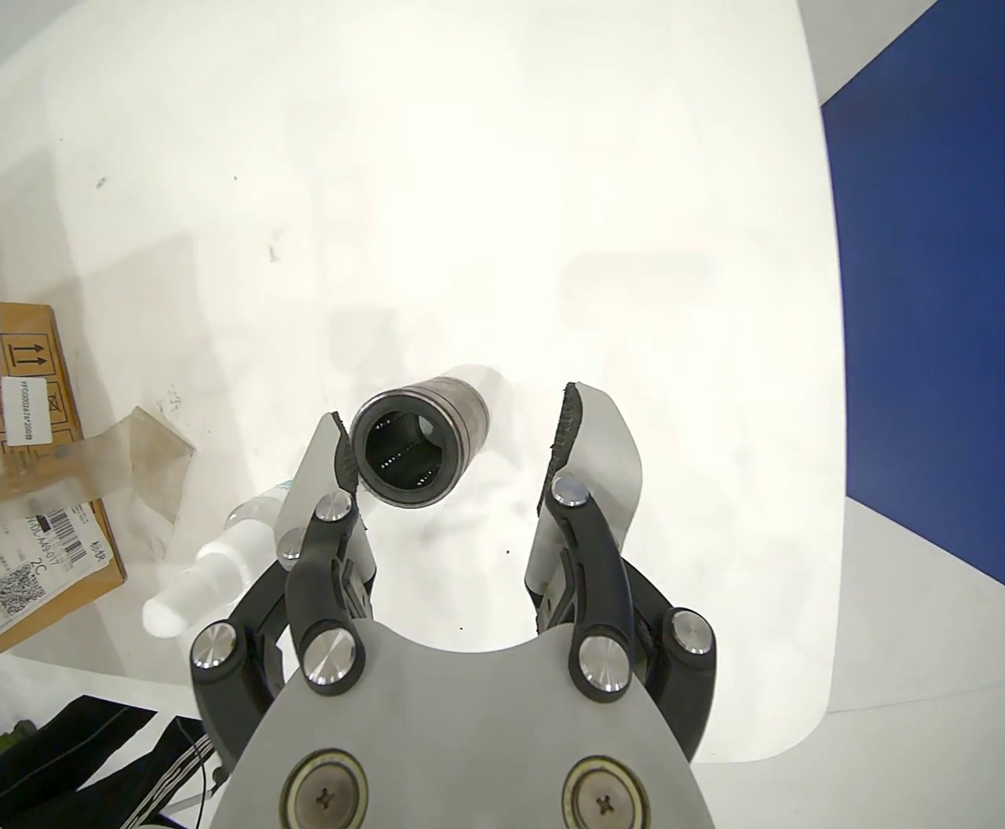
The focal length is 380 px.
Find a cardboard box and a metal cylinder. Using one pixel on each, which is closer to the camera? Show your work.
Cardboard box: at (71, 577), depth ≈ 25.7 cm
Metal cylinder: at (444, 418), depth ≈ 14.8 cm
Depths: 14.8 < 25.7
Answer: metal cylinder
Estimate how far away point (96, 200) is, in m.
0.25
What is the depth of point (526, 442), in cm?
21.6
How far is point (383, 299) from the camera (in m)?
0.22
